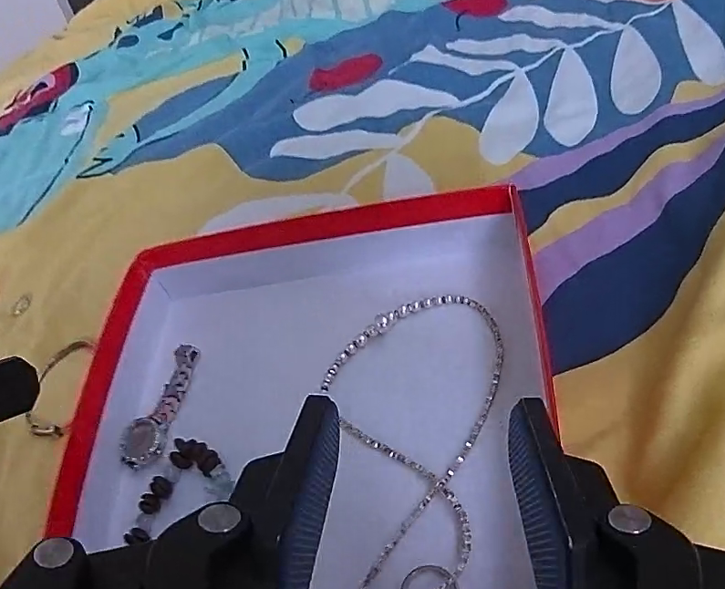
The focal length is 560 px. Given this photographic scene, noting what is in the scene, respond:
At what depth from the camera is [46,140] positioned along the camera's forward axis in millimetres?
587

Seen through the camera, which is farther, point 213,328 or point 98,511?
point 213,328

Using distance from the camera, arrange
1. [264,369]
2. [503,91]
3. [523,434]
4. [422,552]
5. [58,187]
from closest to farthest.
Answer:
[523,434] < [422,552] < [264,369] < [503,91] < [58,187]

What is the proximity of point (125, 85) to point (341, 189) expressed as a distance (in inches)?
17.15

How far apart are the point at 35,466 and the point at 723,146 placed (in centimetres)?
41.8

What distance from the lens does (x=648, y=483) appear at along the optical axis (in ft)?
0.556

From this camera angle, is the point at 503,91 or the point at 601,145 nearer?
the point at 601,145

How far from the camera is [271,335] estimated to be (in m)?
0.279

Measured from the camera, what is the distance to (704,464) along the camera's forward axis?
155mm

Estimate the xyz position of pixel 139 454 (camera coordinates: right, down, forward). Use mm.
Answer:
(-108, 77, 248)

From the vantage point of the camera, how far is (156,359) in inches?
11.47

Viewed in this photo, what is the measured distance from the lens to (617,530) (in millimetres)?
76

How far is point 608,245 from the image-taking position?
0.813 feet

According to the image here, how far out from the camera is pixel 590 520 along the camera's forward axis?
0.269 ft

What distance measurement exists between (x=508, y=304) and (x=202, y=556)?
19.8 centimetres

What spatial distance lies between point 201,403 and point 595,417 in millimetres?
179

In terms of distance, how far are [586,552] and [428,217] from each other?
199 mm

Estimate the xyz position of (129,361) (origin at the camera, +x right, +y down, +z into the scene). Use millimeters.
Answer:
(-122, 35, 274)

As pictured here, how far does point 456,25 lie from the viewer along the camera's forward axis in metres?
0.437

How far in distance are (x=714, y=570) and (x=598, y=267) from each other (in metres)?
0.195

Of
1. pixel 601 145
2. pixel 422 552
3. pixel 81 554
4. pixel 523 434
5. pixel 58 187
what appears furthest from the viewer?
pixel 58 187

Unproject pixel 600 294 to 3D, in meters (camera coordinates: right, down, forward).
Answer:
(0.106, 0.000, 0.235)

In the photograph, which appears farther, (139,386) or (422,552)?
(139,386)
